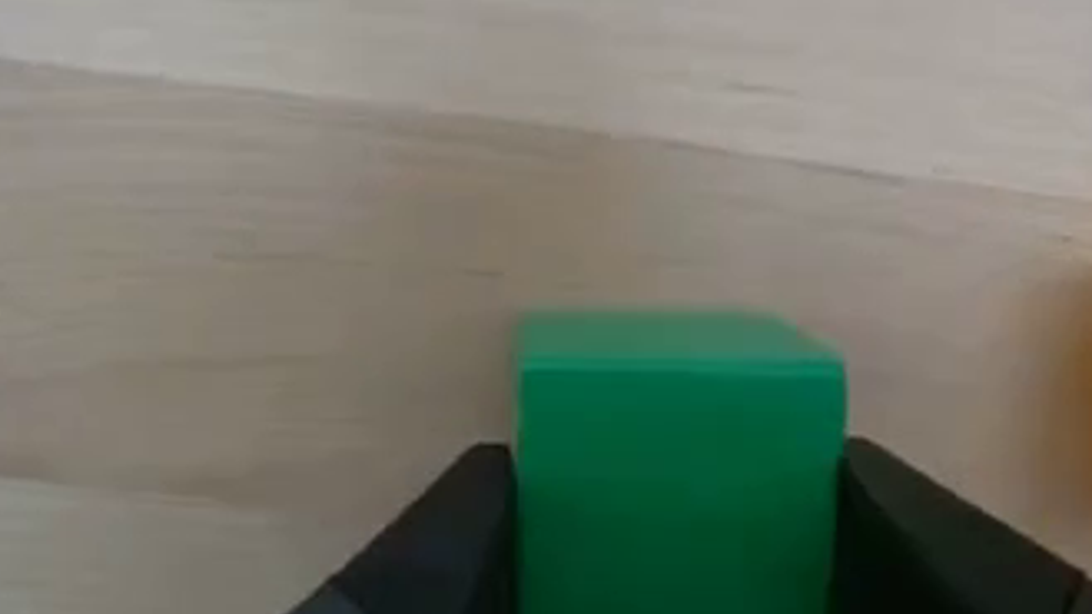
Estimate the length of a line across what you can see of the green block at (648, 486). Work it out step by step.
True size ≈ 2.8 cm
Edges: (519, 486), (834, 486)
Size in the image = 834 − 519 = 315 px
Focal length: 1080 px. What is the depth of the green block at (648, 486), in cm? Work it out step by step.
Distance = focal length × true size ÷ size in the image = 1080 × 2.8 ÷ 315 = 9.6 cm
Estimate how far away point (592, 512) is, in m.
0.096
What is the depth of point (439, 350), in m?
0.127
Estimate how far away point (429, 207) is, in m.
0.124
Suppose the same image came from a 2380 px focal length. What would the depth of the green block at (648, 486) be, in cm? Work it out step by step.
Distance = focal length × true size ÷ size in the image = 2380 × 2.8 ÷ 315 = 21.2 cm
